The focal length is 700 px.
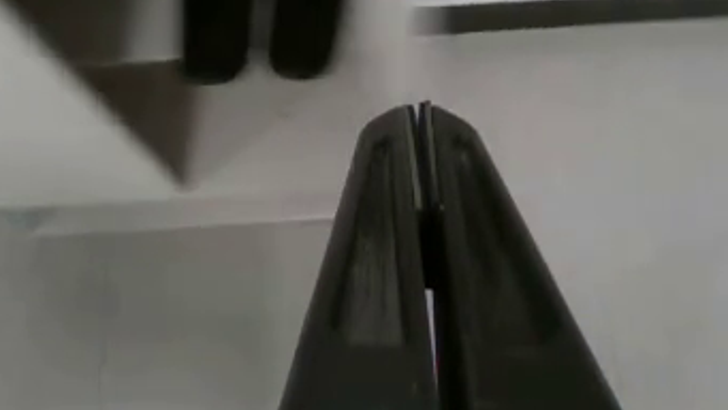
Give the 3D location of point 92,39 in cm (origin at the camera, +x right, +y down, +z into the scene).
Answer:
(-29.6, -18.1, 75.4)

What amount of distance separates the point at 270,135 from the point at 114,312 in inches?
14.55

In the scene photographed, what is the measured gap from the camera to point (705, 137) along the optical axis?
106.5 cm

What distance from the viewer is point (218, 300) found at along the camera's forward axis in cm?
105.6

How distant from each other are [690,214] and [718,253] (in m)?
0.067

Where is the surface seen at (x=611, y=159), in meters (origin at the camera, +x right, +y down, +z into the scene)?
(0.381, -0.071, 1.067)

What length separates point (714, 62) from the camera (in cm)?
108.3

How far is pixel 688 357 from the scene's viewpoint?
990 mm

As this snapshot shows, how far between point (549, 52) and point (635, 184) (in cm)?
24.7

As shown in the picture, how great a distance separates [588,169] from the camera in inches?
41.92

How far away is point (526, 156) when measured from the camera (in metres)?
1.076

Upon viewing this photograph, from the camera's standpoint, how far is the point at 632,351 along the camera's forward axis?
3.270ft

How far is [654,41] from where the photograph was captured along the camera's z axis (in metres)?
1.093

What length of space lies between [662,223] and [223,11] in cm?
71.3

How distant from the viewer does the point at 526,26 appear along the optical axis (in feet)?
3.646

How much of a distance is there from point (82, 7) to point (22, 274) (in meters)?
0.505

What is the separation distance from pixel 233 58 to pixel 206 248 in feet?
1.405

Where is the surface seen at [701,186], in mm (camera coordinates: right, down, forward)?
(511, -28, 1048)
